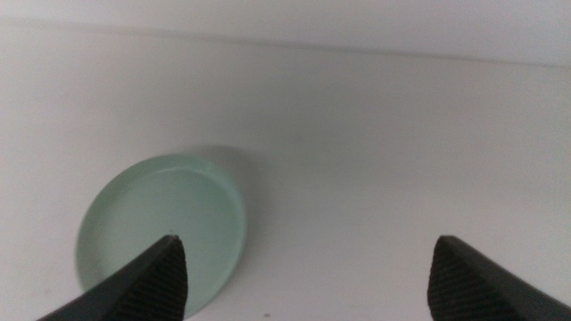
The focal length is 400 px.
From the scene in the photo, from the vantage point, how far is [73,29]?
2.087ft

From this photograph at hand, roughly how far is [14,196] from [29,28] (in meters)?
0.31

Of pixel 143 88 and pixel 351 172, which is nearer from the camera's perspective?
pixel 351 172

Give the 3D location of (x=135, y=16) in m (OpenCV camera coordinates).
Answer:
(-0.207, -0.210, 0.582)

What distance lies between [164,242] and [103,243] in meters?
0.39

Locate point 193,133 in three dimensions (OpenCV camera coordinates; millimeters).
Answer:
(-113, -38, 529)

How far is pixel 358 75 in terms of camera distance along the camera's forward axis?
537mm

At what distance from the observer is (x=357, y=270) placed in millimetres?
418

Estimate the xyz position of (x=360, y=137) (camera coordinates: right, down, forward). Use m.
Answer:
(0.100, -0.030, 0.494)

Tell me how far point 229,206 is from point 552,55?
0.43 m

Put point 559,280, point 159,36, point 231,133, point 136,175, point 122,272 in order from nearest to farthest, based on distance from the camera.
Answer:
point 122,272, point 559,280, point 136,175, point 231,133, point 159,36

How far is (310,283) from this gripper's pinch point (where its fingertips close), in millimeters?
313

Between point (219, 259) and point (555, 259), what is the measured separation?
34.0cm

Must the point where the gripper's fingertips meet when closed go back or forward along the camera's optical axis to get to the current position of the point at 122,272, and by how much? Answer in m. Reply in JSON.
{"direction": "back", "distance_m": 0.025}

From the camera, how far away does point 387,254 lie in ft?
1.38

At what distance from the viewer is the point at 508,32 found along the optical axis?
1.549 ft

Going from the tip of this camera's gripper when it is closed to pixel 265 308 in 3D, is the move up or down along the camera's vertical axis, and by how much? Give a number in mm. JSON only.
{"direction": "down", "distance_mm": 117}

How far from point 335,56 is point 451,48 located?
14.6 cm

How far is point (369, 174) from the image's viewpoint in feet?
1.54

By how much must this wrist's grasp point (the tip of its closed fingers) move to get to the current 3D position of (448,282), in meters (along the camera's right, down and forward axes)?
(0.037, -0.001, -0.012)

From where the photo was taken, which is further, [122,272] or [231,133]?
[231,133]

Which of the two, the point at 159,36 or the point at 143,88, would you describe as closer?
the point at 143,88

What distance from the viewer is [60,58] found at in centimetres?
61.9

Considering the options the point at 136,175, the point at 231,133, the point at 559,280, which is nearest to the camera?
the point at 559,280

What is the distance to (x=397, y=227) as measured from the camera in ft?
1.43

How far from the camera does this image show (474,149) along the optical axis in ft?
1.53

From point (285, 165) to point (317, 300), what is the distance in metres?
0.16
